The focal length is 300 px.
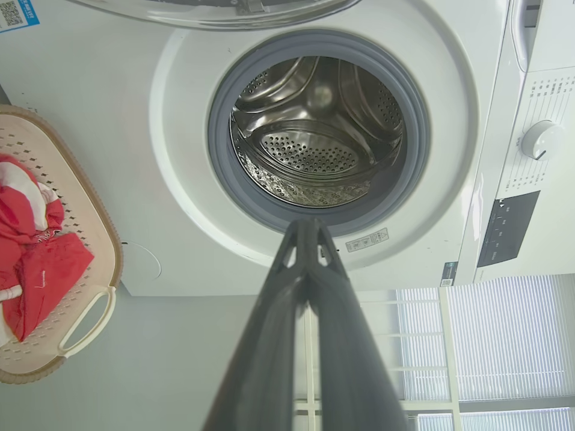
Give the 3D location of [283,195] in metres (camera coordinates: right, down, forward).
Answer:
(-0.007, -0.039, 0.565)

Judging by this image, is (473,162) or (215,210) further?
(215,210)

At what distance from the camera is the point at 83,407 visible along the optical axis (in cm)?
59.8

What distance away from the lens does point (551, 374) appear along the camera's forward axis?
1550 millimetres

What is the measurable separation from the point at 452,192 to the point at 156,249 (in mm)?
555

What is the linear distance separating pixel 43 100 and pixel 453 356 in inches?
84.69

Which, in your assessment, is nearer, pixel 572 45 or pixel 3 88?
pixel 572 45

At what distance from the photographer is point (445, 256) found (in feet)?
1.716

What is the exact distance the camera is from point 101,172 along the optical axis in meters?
0.518

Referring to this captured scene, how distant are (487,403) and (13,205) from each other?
88.99 inches

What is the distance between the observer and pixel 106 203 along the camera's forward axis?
556mm

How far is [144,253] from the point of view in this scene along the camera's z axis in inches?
24.41

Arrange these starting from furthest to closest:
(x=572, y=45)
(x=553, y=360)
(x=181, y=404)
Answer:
(x=553, y=360), (x=181, y=404), (x=572, y=45)

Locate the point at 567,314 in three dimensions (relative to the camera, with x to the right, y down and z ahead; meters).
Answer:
(1.689, 0.605, 1.585)

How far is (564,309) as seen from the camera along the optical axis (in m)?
1.595

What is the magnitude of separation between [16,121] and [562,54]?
69.2cm

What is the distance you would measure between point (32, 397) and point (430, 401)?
1.949m

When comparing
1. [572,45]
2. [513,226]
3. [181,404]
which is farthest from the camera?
[181,404]

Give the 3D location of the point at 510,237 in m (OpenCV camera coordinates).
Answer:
(0.407, 0.041, 0.498)

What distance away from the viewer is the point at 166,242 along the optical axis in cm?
59.2

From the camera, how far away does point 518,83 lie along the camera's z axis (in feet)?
1.138

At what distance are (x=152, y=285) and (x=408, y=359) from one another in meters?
1.711

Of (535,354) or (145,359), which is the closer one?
(145,359)
